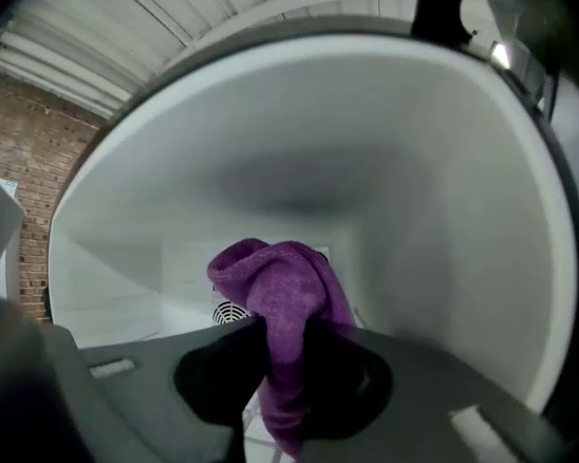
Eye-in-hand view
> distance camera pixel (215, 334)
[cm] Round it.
6
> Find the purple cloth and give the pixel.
(286, 291)
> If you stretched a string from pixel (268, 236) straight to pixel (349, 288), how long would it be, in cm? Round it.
13
